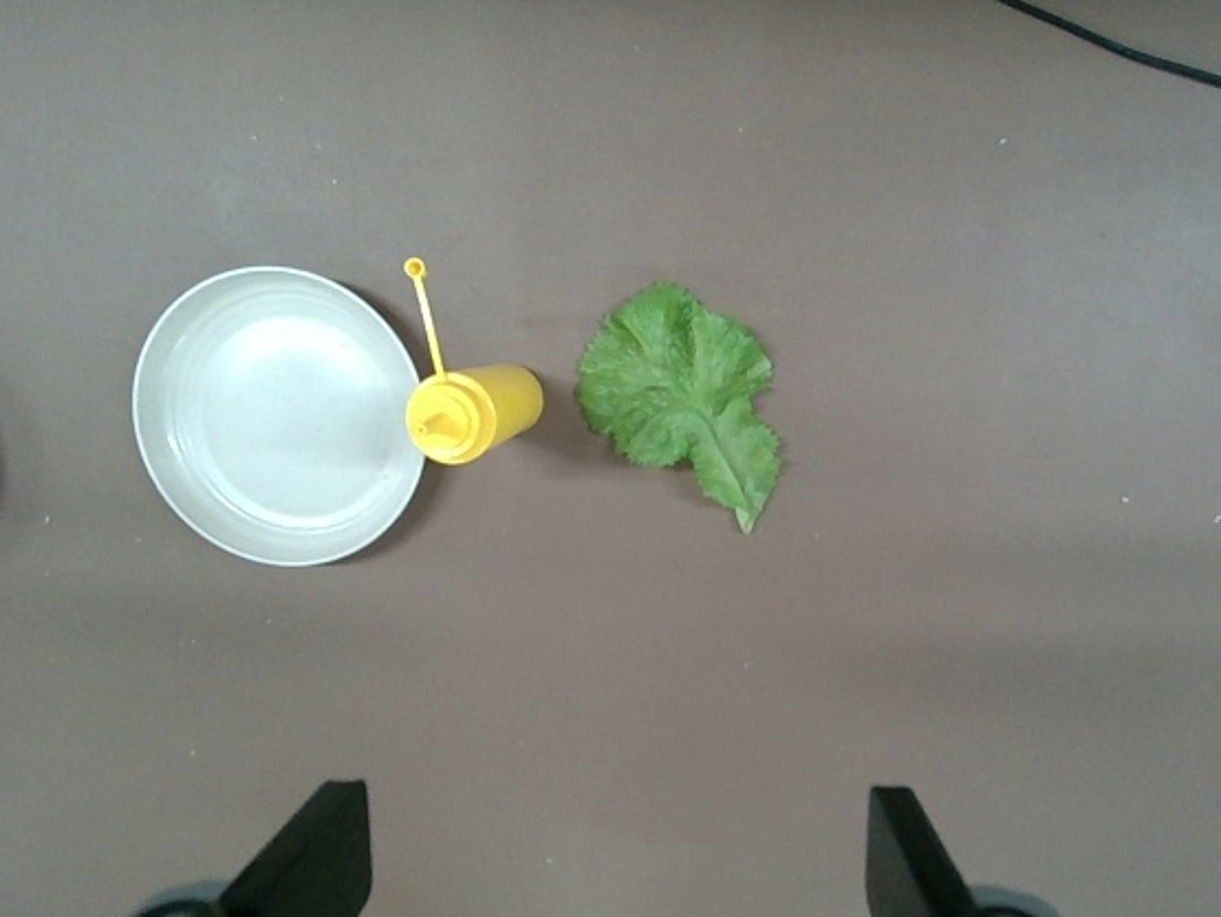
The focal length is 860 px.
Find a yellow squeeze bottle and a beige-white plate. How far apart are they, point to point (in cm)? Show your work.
Yellow squeeze bottle: at (474, 411), depth ≈ 42.8 cm
Beige-white plate: at (281, 413), depth ≈ 58.0 cm
Gap across the image ≈ 17.1 cm
Depth gap = 58.0 − 42.8 = 15.2 cm
Total distance = √(gap across the image² + depth gap²) = √(17.1² + 15.2²) = 22.9 cm
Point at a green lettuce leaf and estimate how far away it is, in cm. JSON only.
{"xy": [682, 393], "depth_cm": 56.1}
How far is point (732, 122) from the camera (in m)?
0.543
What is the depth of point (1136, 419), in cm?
56.7
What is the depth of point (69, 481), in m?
0.600
